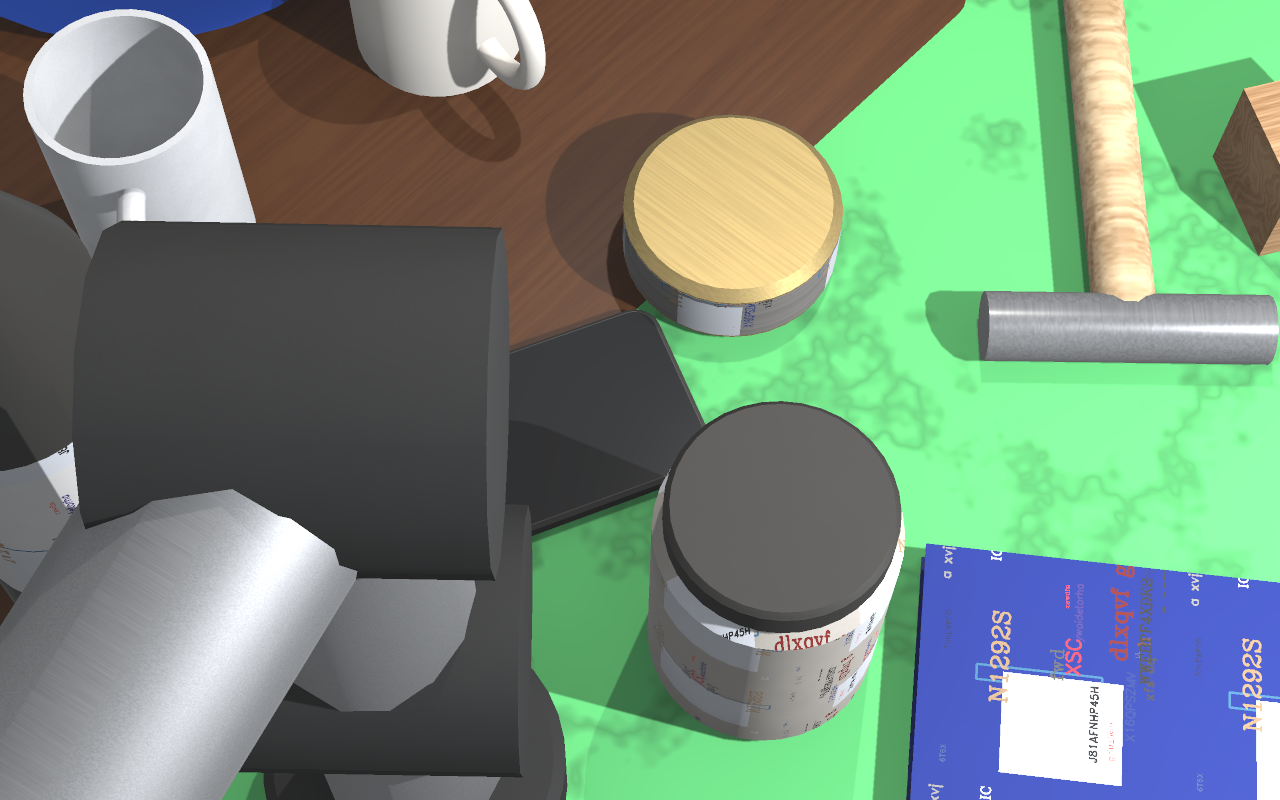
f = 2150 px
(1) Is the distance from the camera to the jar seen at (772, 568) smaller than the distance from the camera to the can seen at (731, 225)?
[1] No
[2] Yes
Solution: 2
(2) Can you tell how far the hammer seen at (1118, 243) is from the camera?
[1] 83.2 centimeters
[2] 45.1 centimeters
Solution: 1
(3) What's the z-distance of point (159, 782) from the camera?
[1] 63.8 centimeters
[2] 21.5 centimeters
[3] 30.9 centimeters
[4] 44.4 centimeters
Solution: 4
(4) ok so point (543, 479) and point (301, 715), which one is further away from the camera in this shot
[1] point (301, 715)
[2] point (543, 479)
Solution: 2
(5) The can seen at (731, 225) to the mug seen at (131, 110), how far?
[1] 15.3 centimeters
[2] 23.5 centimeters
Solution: 2
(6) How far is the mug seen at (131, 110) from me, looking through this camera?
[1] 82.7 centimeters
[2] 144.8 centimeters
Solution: 1
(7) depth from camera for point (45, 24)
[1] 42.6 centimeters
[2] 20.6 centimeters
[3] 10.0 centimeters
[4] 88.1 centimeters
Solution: 4
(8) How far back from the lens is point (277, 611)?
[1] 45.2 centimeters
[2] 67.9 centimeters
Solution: 1
